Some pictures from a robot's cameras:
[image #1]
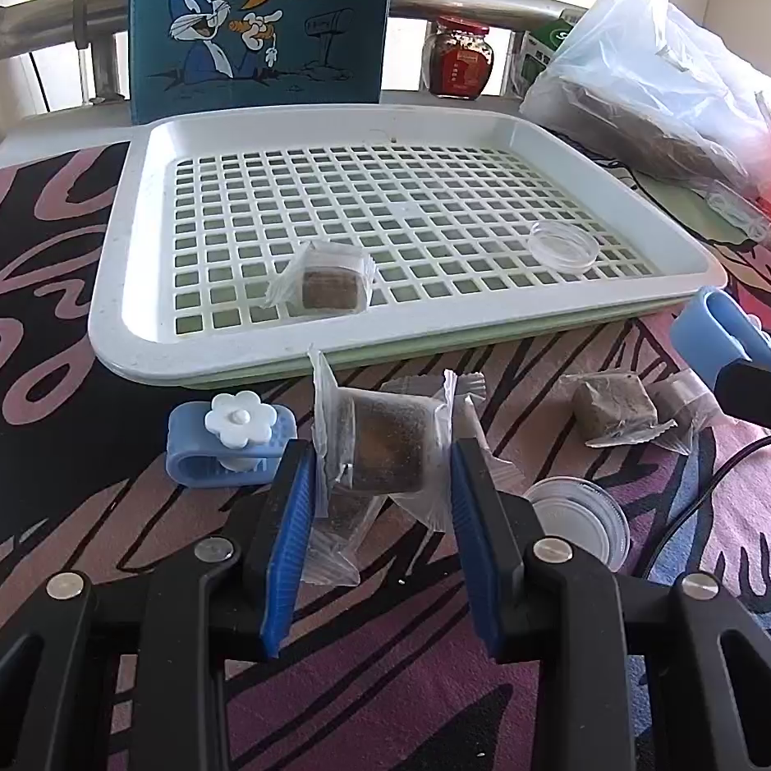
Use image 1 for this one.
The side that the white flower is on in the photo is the left.
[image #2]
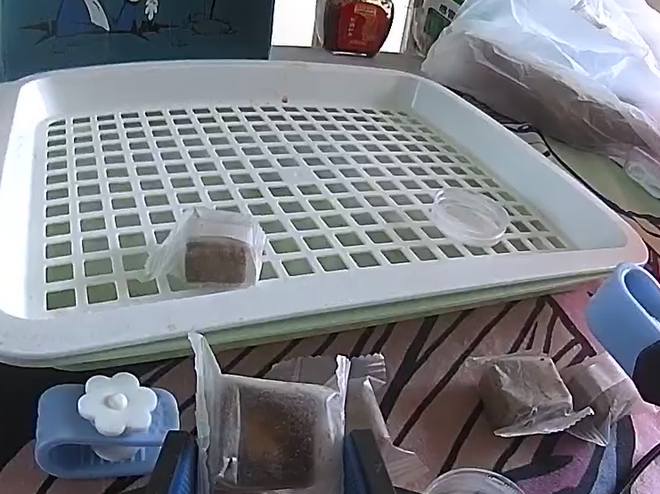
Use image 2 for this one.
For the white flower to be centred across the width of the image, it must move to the right.
